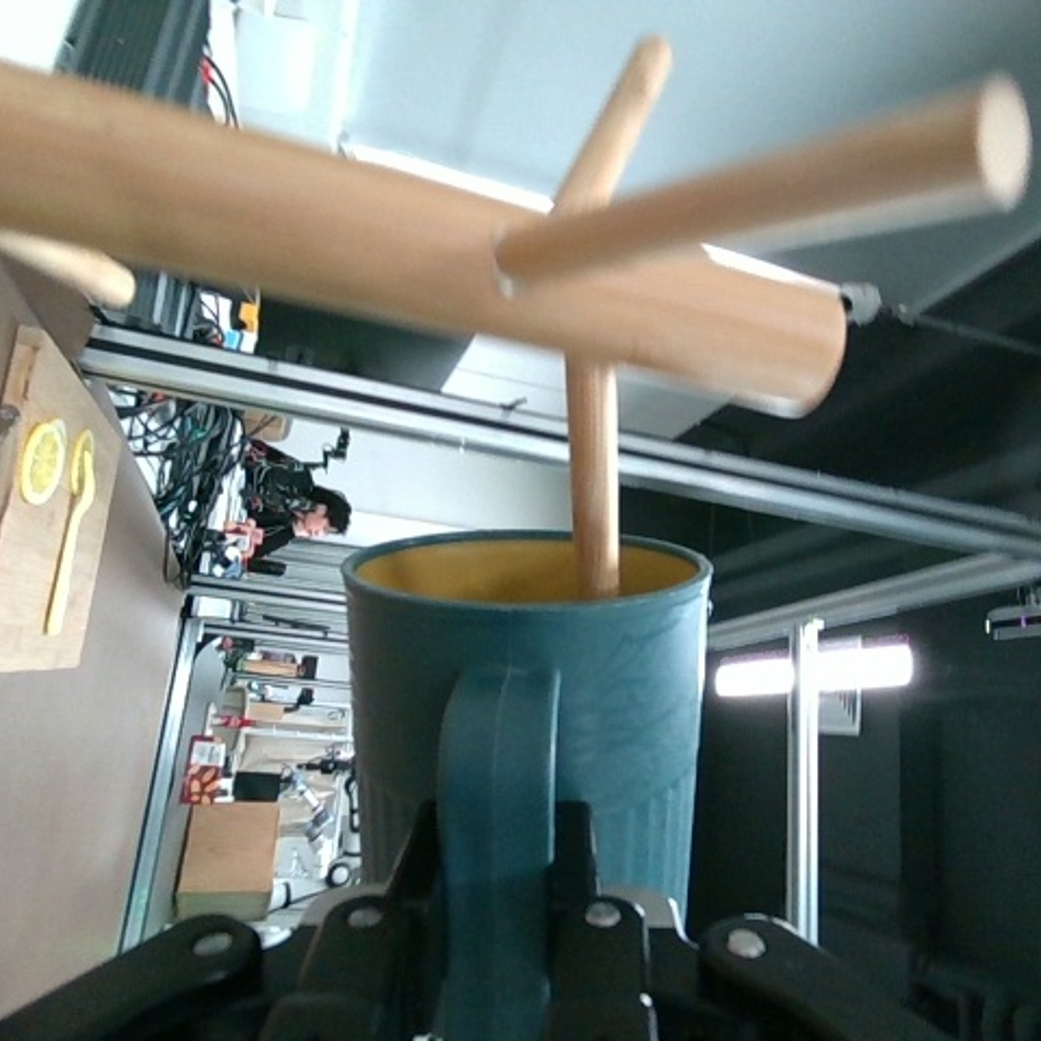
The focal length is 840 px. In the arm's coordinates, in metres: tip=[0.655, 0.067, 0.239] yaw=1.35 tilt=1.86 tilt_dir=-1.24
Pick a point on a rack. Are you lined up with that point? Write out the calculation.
Rack: pixel (354, 217)
Going straight down, the gripper lands at: (503, 848)
Error right in the picture ≈ 0.070 m (measured in the arm's xy plane; from this camera angle, the point appears left of the landing spot)
Error up in the picture ≈ -0.085 m (measured in the arm's xy plane; from this camera angle, the point appears above the landing spot)
Picture right, in the arm's axes = (cos(yaw), sin(yaw)) = (cos(1.35), sin(1.35)) = (0.219, 0.976)
Picture up, in the arm's axes = (-sin(yaw), cos(yaw)) = (-0.976, 0.219)
Move = error right · picture right + error up · picture up = 0.070 · (0.219, 0.976) + (-0.085) · (-0.976, 0.219) = (0.098, 0.050) m
Goal = tip + move = (0.655, 0.067) + (0.098, 0.050) = (0.753, 0.117) m
Distance to move = √(0.098² + 0.050²) = 0.110 m
Lined up (within 0.02 m)? 0.110 ≥ 0.02, so no
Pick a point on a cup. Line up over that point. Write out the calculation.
Cup: pixel (528, 695)
Going straight down, the gripper lands at: (503, 848)
Error right in the picture ≈ 0.037 m
Error up in the picture ≈ -0.022 m (measured in the arm's xy plane; from this camera angle, the point appears above the landing spot)
Picture right, in the arm's axes = (cos(yaw), sin(yaw)) = (cos(1.35), sin(1.35)) = (0.219, 0.976)
Picture up, in the arm's axes = (-sin(yaw), cos(yaw)) = (-0.976, 0.219)
Move = error right · picture right + error up · picture up = 0.037 · (0.219, 0.976) + (-0.022) · (-0.976, 0.219) = (0.030, 0.031) m
Goal = tip + move = (0.655, 0.067) + (0.030, 0.031) = (0.685, 0.098) m
Distance to move = √(0.030² + 0.031²) = 0.043 m
Already lined up (within 0.02 m)? 0.043 ≥ 0.02, so no
